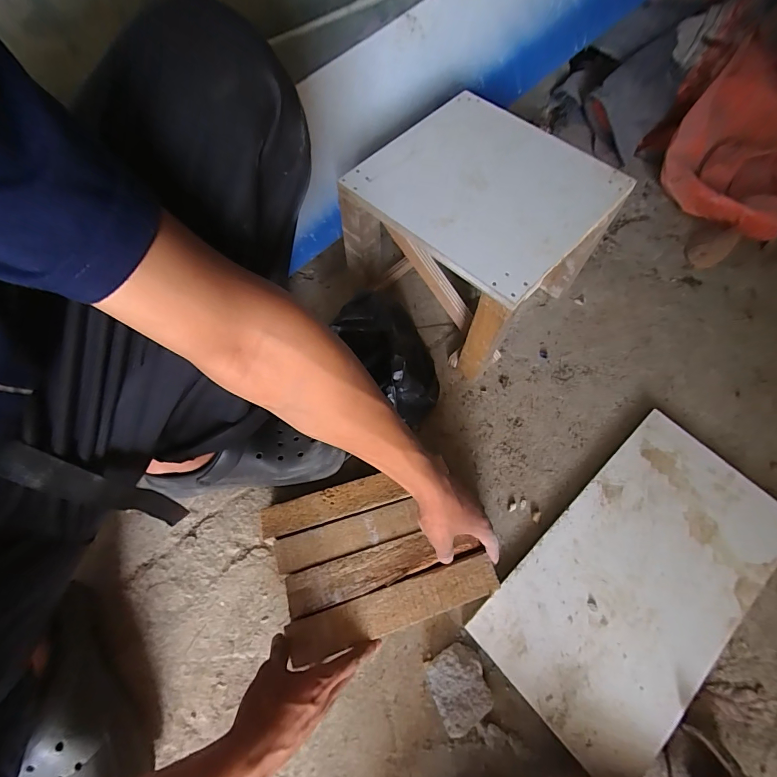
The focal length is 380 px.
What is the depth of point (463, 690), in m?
0.419
